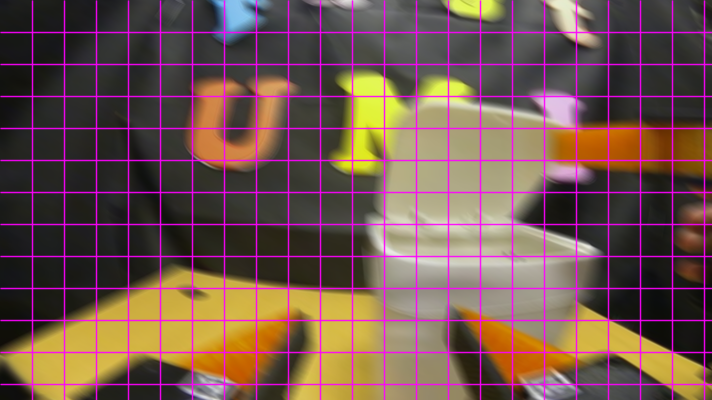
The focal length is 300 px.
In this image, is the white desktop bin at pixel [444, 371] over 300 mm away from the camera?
No.
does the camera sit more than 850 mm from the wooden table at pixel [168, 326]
No.
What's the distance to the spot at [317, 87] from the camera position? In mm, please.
732 mm.
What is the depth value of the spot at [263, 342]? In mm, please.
108 mm.
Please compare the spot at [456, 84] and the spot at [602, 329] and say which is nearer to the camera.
The spot at [602, 329].
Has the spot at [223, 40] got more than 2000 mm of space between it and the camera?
No.
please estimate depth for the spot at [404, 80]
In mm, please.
708 mm.
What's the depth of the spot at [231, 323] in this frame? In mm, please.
442 mm.
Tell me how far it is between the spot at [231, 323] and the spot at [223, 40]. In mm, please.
877 mm.
